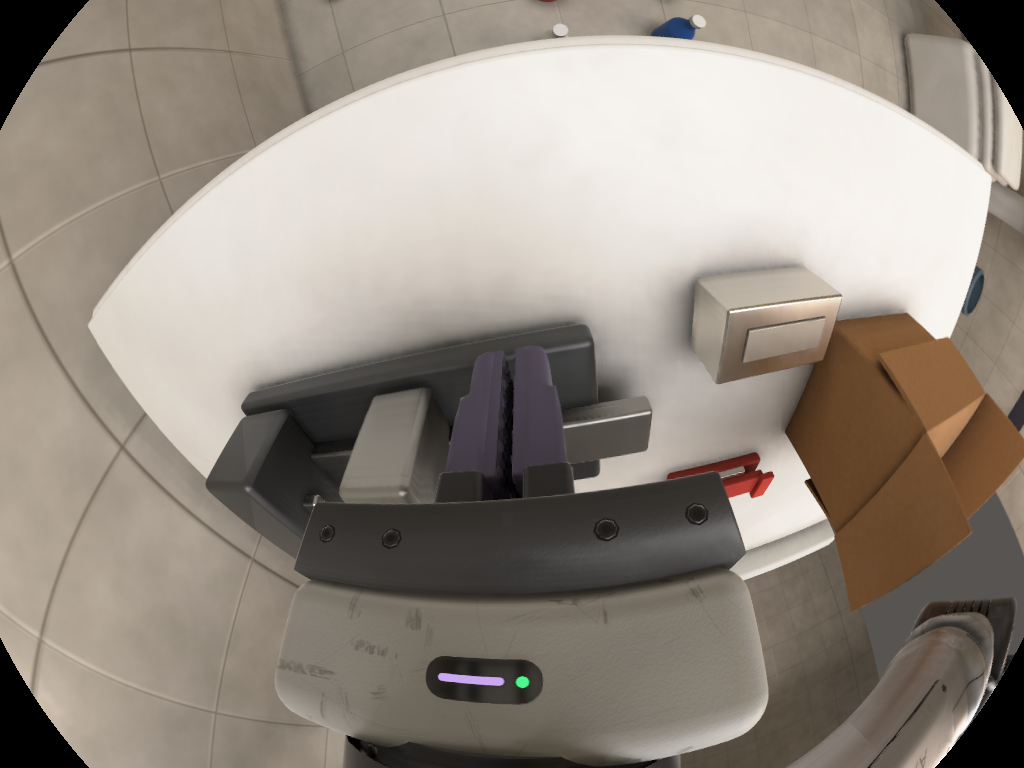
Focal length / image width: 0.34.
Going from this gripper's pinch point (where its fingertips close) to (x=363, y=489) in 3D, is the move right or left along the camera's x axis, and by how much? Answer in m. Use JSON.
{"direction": "left", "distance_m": 0.070}

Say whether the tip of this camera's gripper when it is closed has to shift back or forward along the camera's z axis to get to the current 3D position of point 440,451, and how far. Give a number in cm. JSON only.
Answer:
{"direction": "forward", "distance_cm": 5.5}

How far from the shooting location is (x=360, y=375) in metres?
0.194

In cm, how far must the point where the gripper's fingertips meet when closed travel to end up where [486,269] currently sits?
7.5

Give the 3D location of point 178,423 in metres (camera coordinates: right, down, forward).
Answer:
(-0.378, 0.045, 0.258)

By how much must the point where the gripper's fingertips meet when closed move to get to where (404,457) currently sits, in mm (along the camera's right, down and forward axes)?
(-52, 32, 19)

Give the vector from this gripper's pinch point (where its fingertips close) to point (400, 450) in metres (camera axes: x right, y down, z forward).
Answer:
(-0.055, 0.030, 0.023)

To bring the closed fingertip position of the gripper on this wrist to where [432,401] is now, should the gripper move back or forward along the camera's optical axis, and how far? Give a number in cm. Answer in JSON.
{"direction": "forward", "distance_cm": 5.6}

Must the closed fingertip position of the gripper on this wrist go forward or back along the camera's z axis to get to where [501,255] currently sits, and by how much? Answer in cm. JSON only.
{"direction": "forward", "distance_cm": 3.6}

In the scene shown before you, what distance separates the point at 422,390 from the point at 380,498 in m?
0.067

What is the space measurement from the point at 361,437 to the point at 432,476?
0.140 feet

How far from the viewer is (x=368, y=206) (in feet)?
0.481

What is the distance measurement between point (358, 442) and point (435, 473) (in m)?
0.044

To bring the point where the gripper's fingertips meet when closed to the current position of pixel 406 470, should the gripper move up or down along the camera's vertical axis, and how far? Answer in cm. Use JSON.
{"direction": "down", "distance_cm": 3.7}

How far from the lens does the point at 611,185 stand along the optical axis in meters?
0.142

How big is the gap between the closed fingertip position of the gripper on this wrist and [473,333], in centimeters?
7.8

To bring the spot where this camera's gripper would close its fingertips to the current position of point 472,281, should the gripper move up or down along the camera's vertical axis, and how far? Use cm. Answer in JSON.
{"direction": "up", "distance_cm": 5.6}

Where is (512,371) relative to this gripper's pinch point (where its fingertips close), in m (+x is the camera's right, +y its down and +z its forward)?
(-0.002, -0.008, 0.055)

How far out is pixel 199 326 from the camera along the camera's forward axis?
0.184m

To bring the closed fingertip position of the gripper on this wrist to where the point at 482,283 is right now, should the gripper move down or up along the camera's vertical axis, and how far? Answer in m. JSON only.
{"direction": "up", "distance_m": 0.055}
